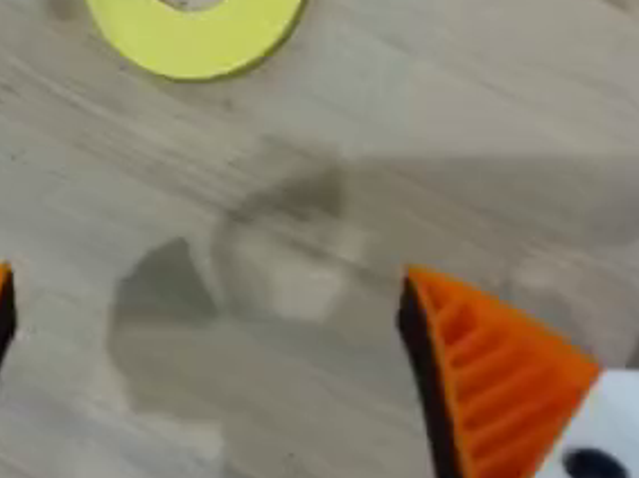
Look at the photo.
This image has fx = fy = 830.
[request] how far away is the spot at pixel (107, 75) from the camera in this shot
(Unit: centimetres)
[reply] The camera is 33.3 cm from the spot at pixel (107, 75).
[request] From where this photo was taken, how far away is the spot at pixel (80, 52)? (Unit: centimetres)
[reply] The camera is 33.3 cm from the spot at pixel (80, 52).
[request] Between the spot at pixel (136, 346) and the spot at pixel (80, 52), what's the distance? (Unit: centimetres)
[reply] They're about 12.5 cm apart.
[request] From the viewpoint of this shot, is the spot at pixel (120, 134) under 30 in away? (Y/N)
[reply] Y.
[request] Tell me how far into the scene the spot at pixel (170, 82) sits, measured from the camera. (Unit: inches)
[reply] It's about 13.2 in away.
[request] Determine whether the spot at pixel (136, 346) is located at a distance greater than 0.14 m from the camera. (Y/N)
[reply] Y.
